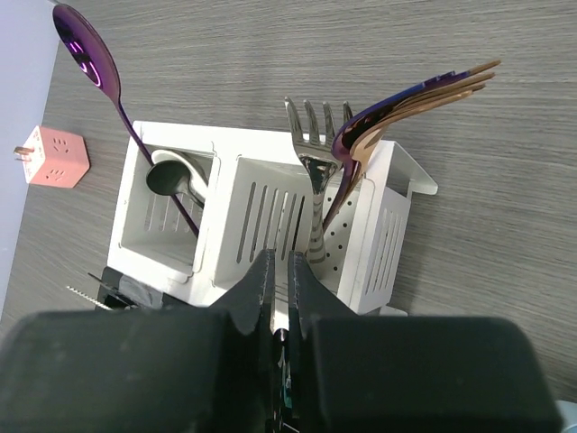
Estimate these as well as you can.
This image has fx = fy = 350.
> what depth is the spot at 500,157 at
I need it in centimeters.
Somewhere near 24.5 cm.
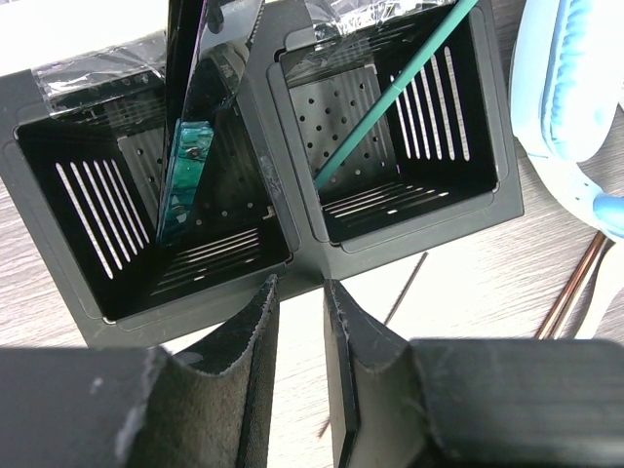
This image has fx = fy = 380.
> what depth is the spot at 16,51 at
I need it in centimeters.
Somewhere near 22.9 cm.
